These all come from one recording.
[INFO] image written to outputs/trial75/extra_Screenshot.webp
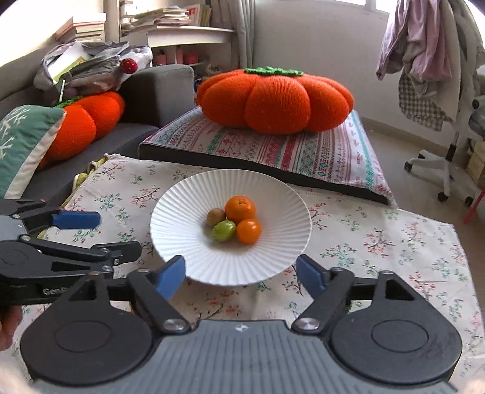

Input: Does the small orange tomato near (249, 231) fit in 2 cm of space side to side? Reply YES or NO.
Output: NO
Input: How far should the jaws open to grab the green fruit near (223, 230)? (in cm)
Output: approximately 3.2 cm
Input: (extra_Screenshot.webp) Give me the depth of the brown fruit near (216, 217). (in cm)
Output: approximately 31.3 cm
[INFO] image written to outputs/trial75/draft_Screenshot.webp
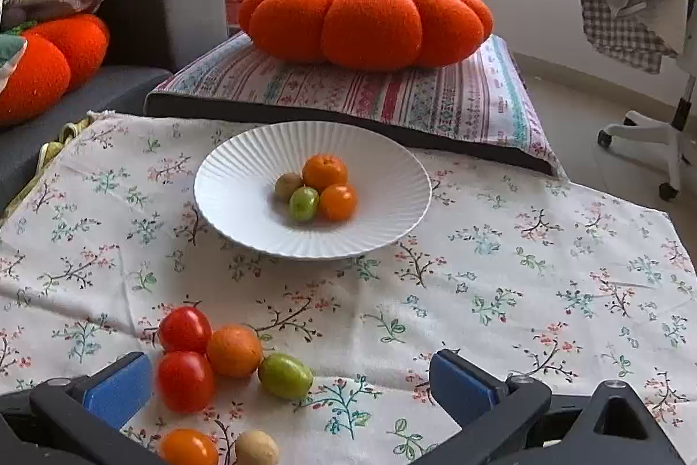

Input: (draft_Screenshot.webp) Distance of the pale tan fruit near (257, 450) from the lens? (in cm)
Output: approximately 22.4 cm
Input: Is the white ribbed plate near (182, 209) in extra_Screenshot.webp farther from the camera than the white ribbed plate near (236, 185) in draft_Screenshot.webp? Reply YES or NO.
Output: NO
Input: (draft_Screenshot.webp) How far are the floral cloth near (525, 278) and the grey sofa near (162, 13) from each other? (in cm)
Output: approximately 66.0 cm
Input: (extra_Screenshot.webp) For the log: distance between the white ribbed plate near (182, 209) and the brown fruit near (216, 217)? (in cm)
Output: approximately 5.2 cm
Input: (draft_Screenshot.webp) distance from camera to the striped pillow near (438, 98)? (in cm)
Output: approximately 47.3 cm
